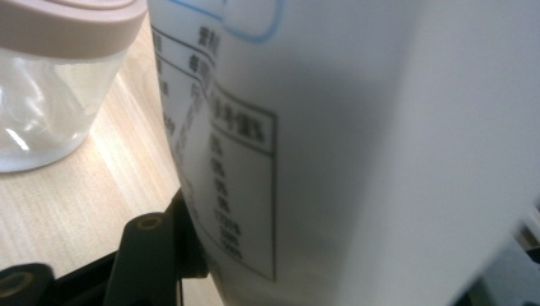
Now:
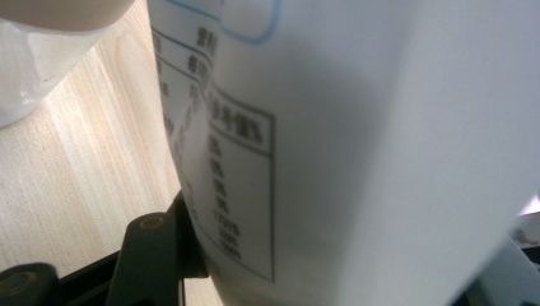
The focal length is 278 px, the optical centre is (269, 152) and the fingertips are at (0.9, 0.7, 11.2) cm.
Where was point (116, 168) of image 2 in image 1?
[156, 184]
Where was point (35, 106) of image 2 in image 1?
[82, 139]
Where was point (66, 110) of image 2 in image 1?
[108, 139]
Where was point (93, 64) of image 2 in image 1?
[125, 97]
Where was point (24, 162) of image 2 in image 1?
[80, 186]
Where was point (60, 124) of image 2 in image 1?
[105, 151]
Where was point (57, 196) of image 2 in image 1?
[110, 213]
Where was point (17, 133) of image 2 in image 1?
[72, 163]
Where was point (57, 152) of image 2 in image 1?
[105, 175]
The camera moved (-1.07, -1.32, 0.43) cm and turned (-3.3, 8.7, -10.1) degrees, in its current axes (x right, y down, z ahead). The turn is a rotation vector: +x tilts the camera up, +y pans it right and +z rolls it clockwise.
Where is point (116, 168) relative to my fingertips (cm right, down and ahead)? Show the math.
Same point in image 1: (156, 184)
Lens distortion: small
With the camera's turn undone = (156, 184) rotated by (3.3, -8.7, 10.1) degrees = (101, 144)
Parallax in y = 144 - 168 = -24 px
Pixels from centre = 144 - 152 = -8 px
Depth = (focal length × move down - pixels from centre × move ahead) / parallax = (278 × (-1.32) - (-8) × 0.43) / (-24) = (-366.96 - (-3.44)) / (-24) = -363.52 / (-24) = 15.1 cm
Right of the camera = (x - centre x) × depth / focal length = (116 - 269) × 15.1 / 278 = -8.3 cm
Down from the camera = (y - centre y) × depth / focal length = (168 - 152) × 15.1 / 278 = 0.9 cm
Offset = (right, down, depth) - fingertips = (-8.3, 0.9, 15.1) - (0.9, 0.7, 11.2) = (-9.2, 0.2, 3.9) cm
Between the fingers? no
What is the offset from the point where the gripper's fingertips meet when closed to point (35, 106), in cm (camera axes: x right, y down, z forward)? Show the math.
Same point in image 1: (82, 139)
Lens distortion: small
With the camera's turn undone = (82, 139) rotated by (3.3, -8.7, 10.1) degrees = (19, 79)
Parallax in y = 79 - 106 = -27 px
Pixels from centre = 79 - 152 = -73 px
Depth = (focal length × move down - pixels from centre × move ahead) / parallax = (278 × (-1.32) - (-73) × 0.43) / (-27) = (-366.96 - (-31.39)) / (-27) = -335.57 / (-27) = 12.4 cm
Right of the camera ≈ -10.6 cm
Down from the camera ≈ -2.1 cm
Offset = (right, down, depth) - fingertips = (-10.6, -2.1, 12.4) - (0.9, 0.7, 11.2) = (-11.5, -2.8, 1.2) cm
Between the fingers? no
